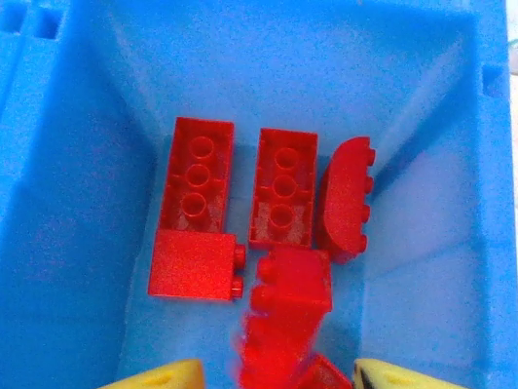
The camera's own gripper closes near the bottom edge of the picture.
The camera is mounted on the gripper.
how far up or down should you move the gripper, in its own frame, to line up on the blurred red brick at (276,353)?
36 millimeters down
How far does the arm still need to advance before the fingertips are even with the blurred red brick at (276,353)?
47 millimeters
